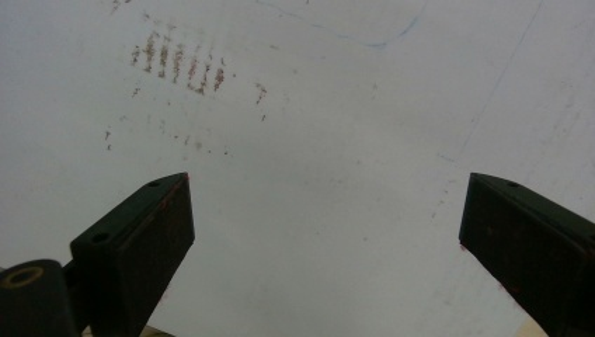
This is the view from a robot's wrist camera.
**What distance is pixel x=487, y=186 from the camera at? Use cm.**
Pixel x=487, y=186 sits 8.3 cm from the camera.

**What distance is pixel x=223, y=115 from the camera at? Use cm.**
Pixel x=223, y=115 sits 24.2 cm from the camera.

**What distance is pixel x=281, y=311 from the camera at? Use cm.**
Pixel x=281, y=311 sits 27.8 cm from the camera.

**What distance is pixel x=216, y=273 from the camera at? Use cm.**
Pixel x=216, y=273 sits 27.5 cm from the camera.

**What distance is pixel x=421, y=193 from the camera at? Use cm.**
Pixel x=421, y=193 sits 24.2 cm from the camera.

